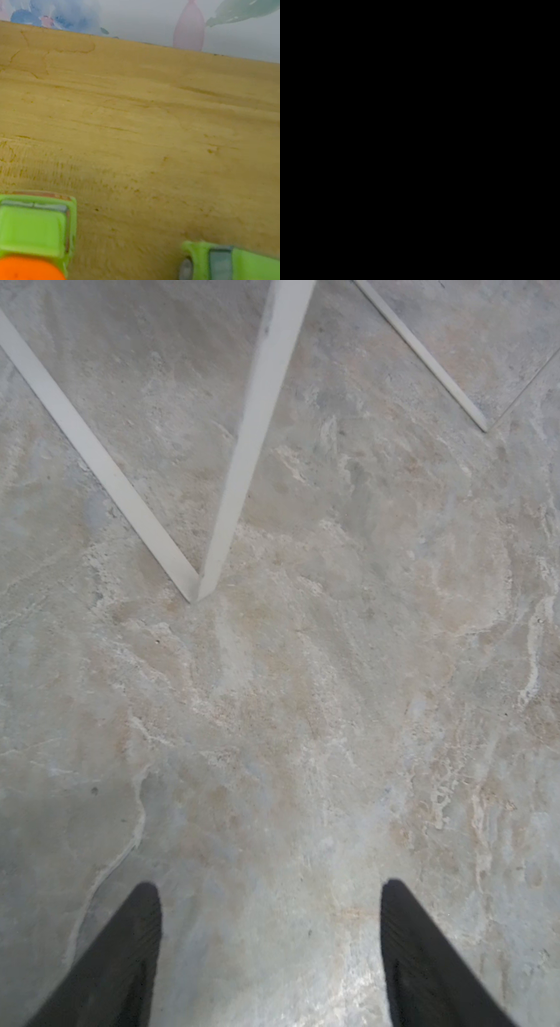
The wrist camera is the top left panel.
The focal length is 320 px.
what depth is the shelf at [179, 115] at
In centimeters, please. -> Approximately 17.5 cm
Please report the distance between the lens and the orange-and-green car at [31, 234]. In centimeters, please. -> Approximately 8.7 cm
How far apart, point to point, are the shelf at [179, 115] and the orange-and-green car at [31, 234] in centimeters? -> Approximately 10.6 cm
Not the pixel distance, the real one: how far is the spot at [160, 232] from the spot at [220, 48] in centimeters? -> Approximately 36.8 cm
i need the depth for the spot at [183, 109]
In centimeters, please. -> Approximately 17.8 cm
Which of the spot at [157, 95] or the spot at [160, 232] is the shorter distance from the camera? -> The spot at [160, 232]
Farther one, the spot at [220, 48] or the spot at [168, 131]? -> The spot at [220, 48]
